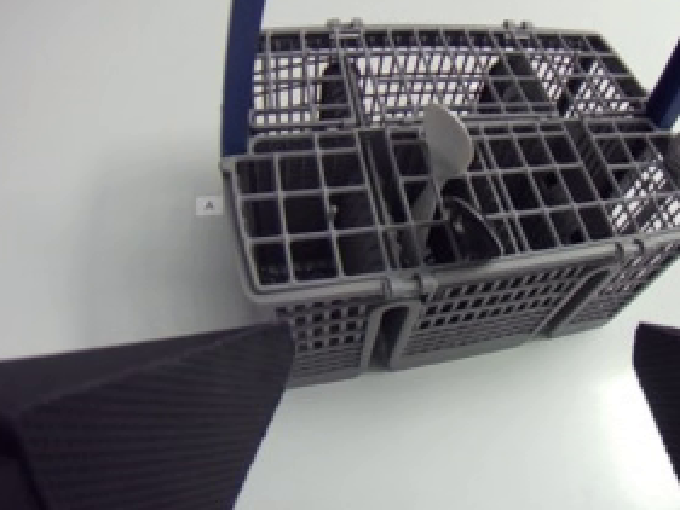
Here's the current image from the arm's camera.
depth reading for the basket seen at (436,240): 0.21 metres
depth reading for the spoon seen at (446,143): 0.21 metres
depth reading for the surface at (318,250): 0.21 metres
